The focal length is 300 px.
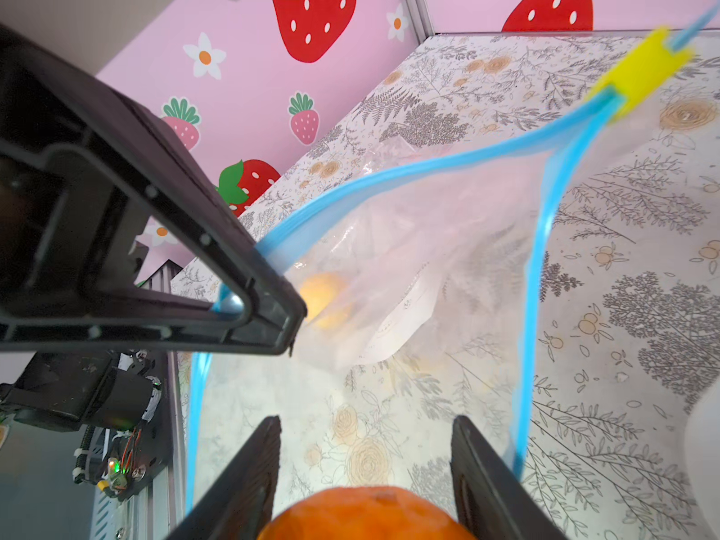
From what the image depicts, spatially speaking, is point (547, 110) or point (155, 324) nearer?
point (155, 324)

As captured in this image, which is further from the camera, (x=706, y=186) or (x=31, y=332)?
(x=706, y=186)

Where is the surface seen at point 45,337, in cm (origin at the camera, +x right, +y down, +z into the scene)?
(-7.6, 1.5, 7.5)

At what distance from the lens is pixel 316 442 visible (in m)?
0.28

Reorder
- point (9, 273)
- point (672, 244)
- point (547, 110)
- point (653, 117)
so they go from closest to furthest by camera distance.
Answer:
1. point (9, 273)
2. point (672, 244)
3. point (653, 117)
4. point (547, 110)

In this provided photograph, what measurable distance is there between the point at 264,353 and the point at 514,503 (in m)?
0.07

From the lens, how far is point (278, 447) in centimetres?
9.5

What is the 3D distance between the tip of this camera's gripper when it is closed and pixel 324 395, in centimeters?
22.5

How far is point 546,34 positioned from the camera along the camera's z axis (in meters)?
0.44

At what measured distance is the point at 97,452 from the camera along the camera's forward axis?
40.2 centimetres

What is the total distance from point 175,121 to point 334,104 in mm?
312

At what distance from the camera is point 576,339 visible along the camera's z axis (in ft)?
0.74

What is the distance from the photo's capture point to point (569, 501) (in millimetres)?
185

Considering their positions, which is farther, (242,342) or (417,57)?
(417,57)

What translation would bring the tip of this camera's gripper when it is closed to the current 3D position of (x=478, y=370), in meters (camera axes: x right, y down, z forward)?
(0.096, 0.029, 0.153)

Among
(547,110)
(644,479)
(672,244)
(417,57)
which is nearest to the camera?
(644,479)

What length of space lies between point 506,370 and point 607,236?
0.14 m

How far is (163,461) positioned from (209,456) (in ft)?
0.21

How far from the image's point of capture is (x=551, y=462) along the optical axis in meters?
0.20

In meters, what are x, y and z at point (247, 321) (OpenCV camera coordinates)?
(-0.031, 0.013, 0.084)

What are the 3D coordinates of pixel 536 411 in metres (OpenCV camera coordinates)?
(0.126, 0.095, 0.216)

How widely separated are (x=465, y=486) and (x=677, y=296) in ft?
0.77

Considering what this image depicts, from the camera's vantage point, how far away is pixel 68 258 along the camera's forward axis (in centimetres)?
8.0

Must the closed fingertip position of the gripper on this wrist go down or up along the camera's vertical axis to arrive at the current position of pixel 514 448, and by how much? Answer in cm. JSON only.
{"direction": "down", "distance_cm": 6.7}

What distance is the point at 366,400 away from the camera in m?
0.28

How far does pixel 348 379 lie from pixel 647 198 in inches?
12.06

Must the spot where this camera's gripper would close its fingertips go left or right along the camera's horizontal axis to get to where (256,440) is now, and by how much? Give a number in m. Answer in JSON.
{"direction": "left", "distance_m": 0.029}
